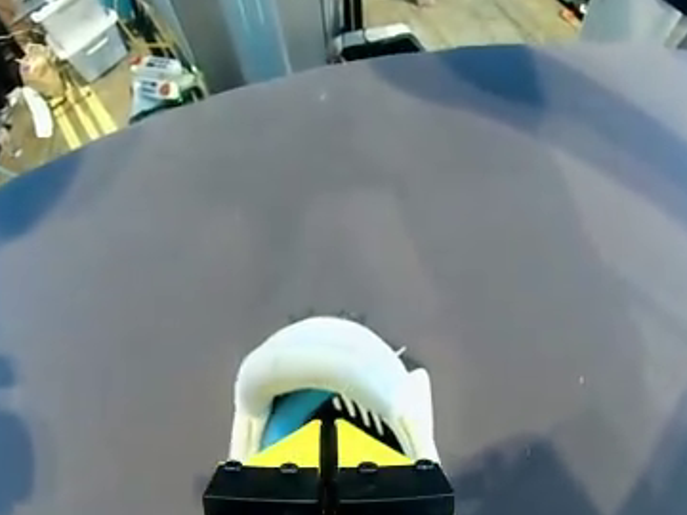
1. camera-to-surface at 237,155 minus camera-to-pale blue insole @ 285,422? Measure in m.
0.163 meters
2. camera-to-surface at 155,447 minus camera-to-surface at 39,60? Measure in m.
-1.079 meters
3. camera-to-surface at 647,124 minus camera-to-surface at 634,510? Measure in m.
0.114 meters
